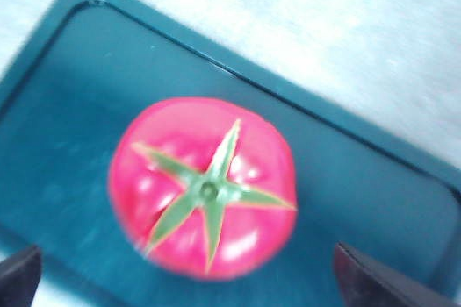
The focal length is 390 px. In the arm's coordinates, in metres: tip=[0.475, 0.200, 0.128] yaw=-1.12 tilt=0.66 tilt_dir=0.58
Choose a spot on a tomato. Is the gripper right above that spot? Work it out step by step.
Tomato: pixel (202, 188)
Where the gripper would land: (195, 260)
Offset right in the image ≈ 0.003 m
Offset up in the image ≈ 0.025 m
Image right, in the arm's axes = (cos(yaw), sin(yaw)) = (cos(-1.12), sin(-1.12)) = (0.436, -0.900)
Image up, in the arm's axes = (-sin(yaw), cos(yaw)) = (0.900, 0.436)
Move = offset right × image right + offset up × image up = 0.003 × (0.436, -0.900) + 0.025 × (0.900, 0.436) = (0.024, 0.008) m
Goal = tip + move = (0.475, 0.200) + (0.024, 0.008) = (0.499, 0.208) m
Length of the move = √(0.024² + 0.008²) = 0.025 m
Lined up (within 0.02 m)? 0.025 ≥ 0.02, so no
